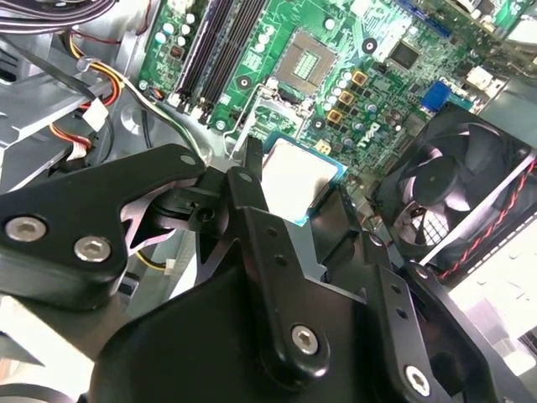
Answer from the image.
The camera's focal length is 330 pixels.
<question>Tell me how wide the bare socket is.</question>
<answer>39 mm</answer>
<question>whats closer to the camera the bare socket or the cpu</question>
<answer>the cpu</answer>
